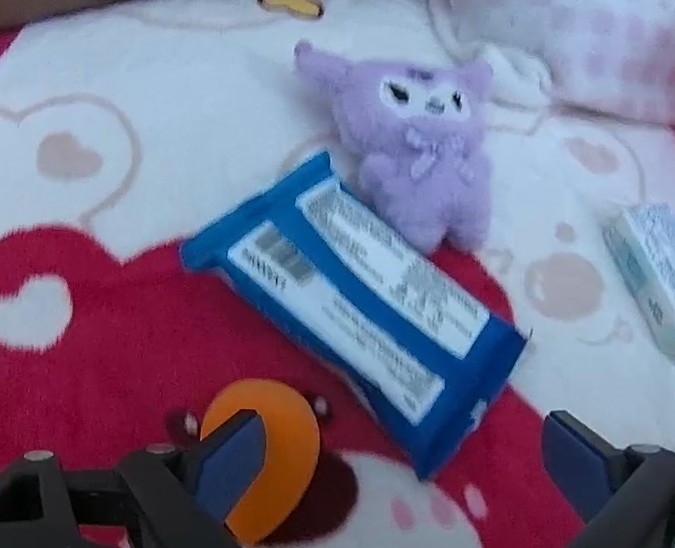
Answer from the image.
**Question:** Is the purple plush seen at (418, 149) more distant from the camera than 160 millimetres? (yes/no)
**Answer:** Yes.

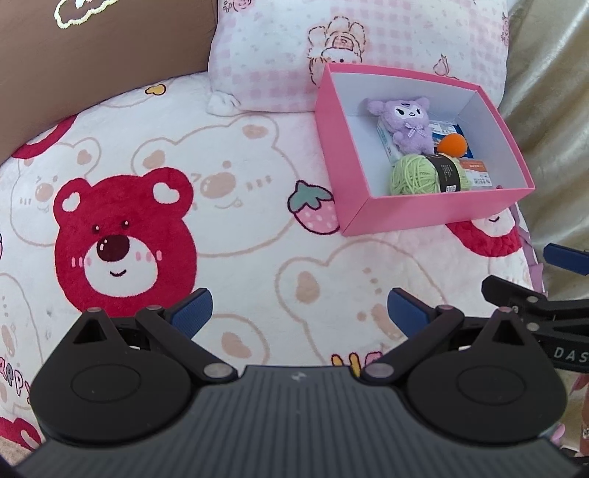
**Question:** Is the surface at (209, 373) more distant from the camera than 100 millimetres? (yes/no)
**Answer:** No.

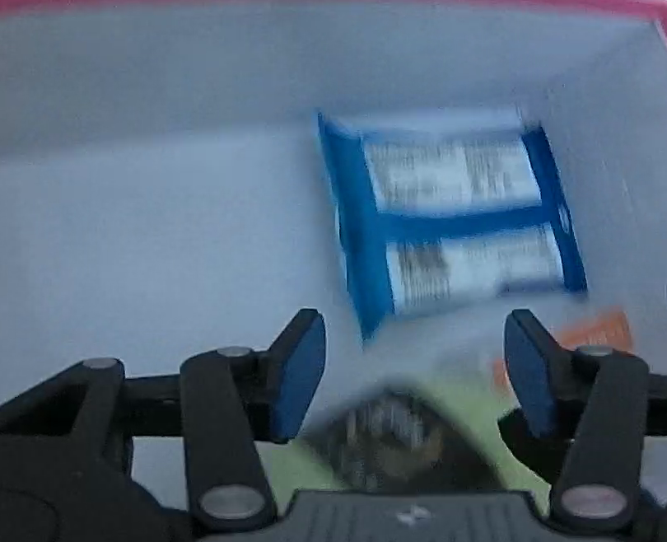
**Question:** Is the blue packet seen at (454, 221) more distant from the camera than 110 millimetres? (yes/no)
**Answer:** Yes.

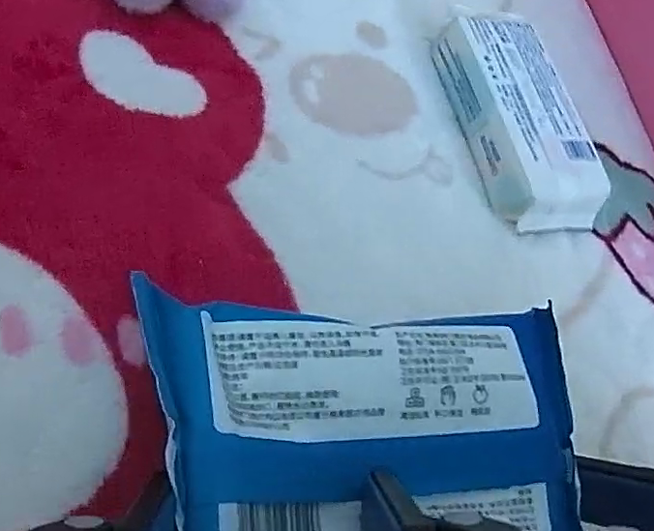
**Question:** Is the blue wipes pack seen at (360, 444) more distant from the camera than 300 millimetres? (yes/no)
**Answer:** No.

